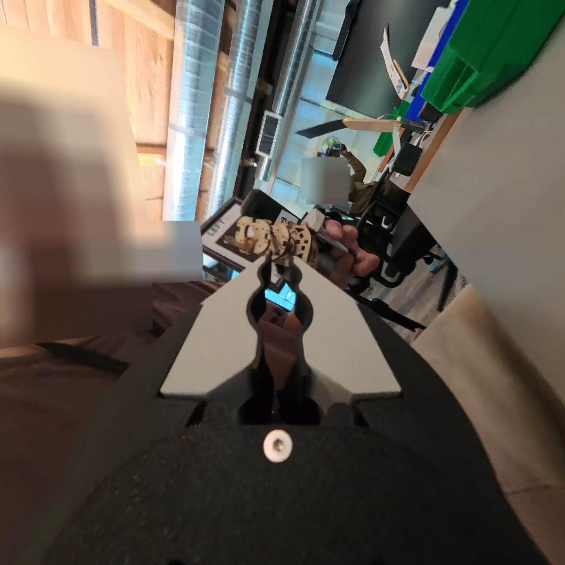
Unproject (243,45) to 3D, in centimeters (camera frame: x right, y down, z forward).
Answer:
(-44.8, -274.0, 274.3)

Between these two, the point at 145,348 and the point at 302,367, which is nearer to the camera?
the point at 302,367

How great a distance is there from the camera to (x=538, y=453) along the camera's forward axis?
0.516 feet

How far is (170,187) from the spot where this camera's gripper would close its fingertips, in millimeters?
3344

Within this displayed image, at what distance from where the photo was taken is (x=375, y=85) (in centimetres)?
302.7

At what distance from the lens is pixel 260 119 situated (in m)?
4.539

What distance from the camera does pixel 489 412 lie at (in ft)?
0.654

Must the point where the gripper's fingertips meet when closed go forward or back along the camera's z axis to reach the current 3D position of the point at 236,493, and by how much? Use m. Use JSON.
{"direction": "back", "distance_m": 0.109}

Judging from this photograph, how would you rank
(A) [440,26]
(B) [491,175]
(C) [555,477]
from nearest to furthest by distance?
(C) [555,477], (B) [491,175], (A) [440,26]

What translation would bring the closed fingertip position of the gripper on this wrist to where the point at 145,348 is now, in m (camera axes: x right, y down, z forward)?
(-0.174, 0.100, 0.151)

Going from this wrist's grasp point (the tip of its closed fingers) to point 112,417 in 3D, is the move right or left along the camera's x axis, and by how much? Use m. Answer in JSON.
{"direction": "left", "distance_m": 0.041}

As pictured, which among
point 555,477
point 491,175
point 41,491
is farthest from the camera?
point 491,175

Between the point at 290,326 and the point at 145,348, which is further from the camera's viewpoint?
the point at 290,326

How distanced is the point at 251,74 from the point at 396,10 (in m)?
1.765

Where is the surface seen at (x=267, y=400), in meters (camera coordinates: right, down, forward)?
(-0.019, 0.152, 0.305)

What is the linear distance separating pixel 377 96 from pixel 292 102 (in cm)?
217.5

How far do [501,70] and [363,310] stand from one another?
0.435 m

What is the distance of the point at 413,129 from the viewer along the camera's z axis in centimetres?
103.0

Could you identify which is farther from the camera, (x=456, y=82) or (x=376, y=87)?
(x=376, y=87)

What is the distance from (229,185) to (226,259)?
346.7 centimetres

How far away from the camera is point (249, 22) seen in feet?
8.660

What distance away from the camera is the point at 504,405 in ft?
0.632

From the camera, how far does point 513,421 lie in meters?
0.181

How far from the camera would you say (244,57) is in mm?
2797

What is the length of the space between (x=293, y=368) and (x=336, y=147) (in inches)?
133.57

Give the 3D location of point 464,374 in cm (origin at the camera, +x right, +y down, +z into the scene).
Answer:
(18.7, 9.5, 24.4)

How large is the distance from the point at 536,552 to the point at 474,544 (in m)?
0.013
